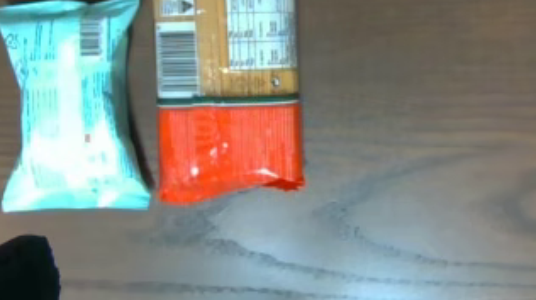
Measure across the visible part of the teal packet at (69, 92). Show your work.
Real size ≈ 12.2 cm
Opposite edges: (65, 0), (76, 207)
Apparent size = √((76 − 65)² + (207 − 0)²) = 207 px
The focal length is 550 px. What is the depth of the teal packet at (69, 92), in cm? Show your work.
Depth = focal length × real size ÷ apparent size = 550 × 12.2 ÷ 207 = 32.4 cm
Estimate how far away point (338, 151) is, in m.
0.351
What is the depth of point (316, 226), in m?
0.352
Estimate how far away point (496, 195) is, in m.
0.354
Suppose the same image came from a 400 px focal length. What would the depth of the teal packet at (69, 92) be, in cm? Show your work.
Depth = focal length × real size ÷ apparent size = 400 × 12.2 ÷ 207 = 23.6 cm
